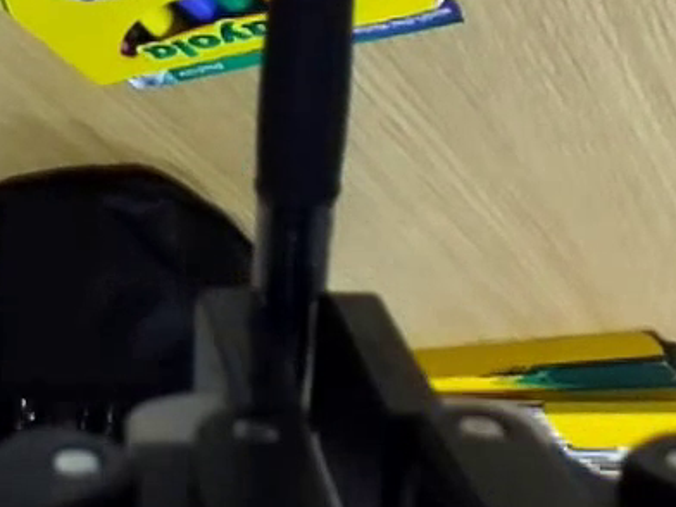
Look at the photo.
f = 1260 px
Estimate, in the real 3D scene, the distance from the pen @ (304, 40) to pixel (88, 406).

I get 52.3 cm.

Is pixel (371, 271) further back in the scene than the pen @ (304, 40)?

yes

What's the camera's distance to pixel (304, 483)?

12.0 cm from the camera.

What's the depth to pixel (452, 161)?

Maybe 63.0 cm.

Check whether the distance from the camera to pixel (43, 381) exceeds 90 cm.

no

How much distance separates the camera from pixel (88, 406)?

The camera is 65.2 cm from pixel (88, 406).

